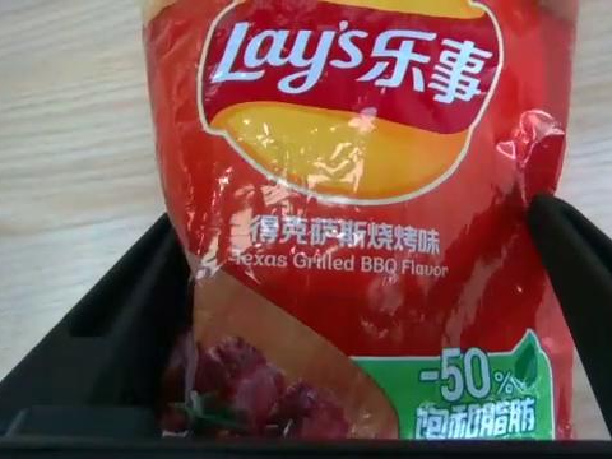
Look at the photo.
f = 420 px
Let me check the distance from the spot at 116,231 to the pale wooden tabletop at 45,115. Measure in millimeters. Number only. 86
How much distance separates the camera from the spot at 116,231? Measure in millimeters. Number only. 210
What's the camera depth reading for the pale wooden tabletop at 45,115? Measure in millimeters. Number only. 239
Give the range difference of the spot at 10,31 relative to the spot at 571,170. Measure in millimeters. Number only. 91
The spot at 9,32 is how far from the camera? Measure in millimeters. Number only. 258
